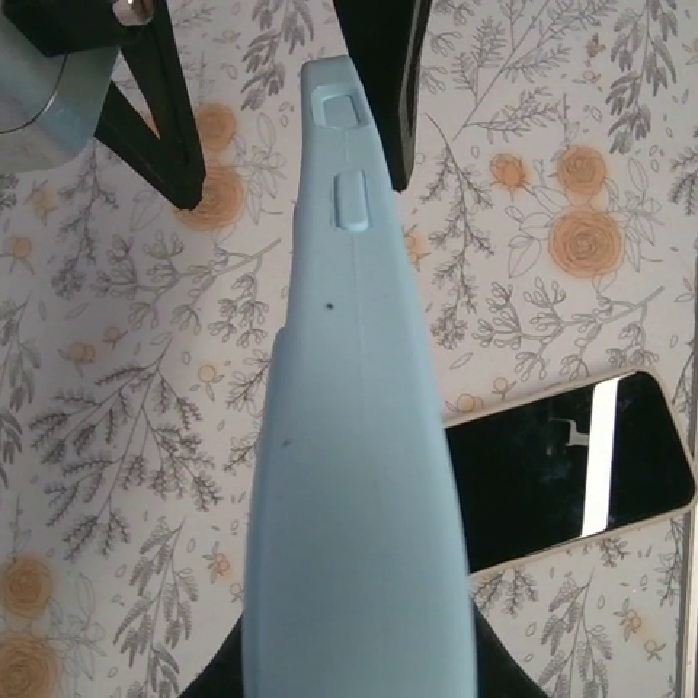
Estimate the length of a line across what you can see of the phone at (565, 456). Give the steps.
True size ~ 7.2 cm
Edge pixels: (548, 393), (588, 539)
Size in pixels = sqrt((588 - 548)**2 + (539 - 393)**2) = 151 px
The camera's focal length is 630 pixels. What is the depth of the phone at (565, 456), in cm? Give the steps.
Depth = focal length * true size / size in pixels = 630 * 7.2 / 151 = 30.0 cm
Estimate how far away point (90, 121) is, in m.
0.10
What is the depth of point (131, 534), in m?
0.31
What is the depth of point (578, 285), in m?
0.33
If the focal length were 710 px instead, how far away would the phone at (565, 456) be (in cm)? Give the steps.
Depth = focal length * true size / size in pixels = 710 * 7.2 / 151 = 33.9 cm
